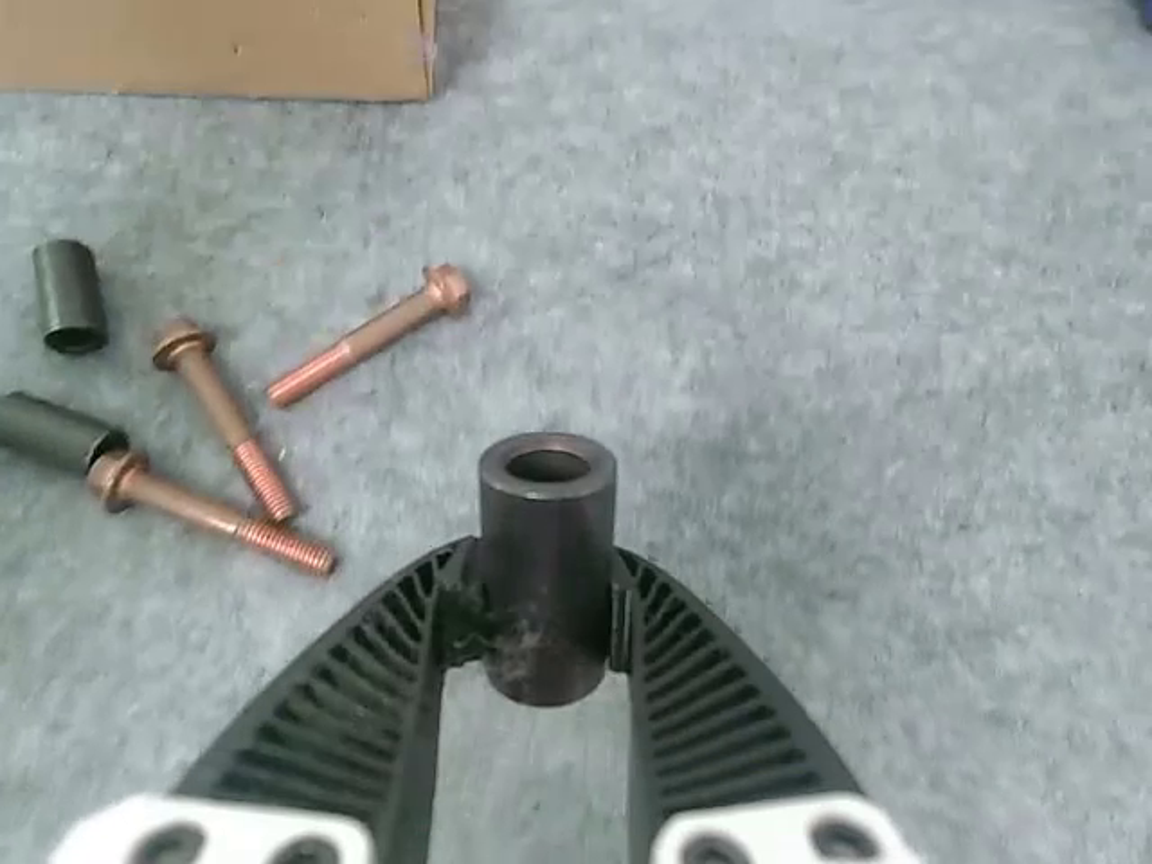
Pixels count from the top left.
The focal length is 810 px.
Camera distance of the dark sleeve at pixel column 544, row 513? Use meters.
Somewhere near 0.113 meters.
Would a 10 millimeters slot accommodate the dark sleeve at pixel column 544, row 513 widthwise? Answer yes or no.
No.
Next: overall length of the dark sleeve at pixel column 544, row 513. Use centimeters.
Probably 4.2 centimeters.
